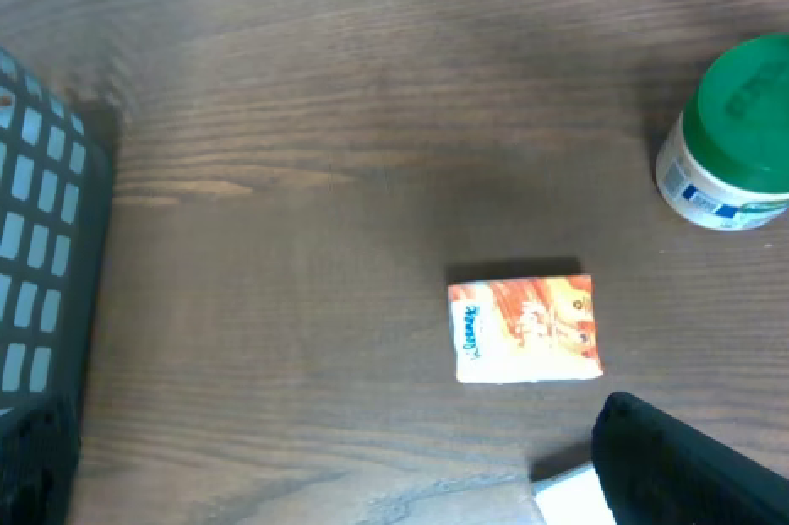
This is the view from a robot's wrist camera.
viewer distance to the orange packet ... 11.0 in
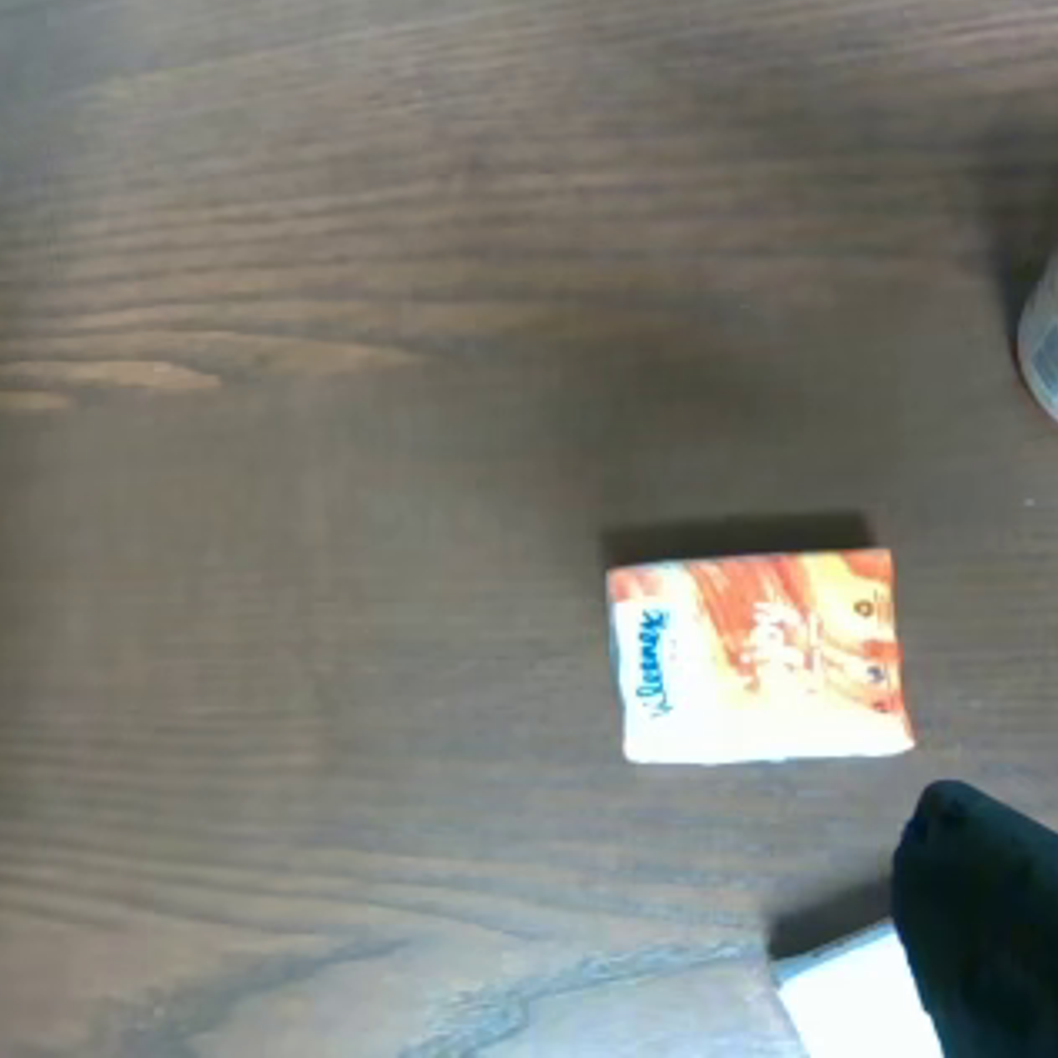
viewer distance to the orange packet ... 11.0 in
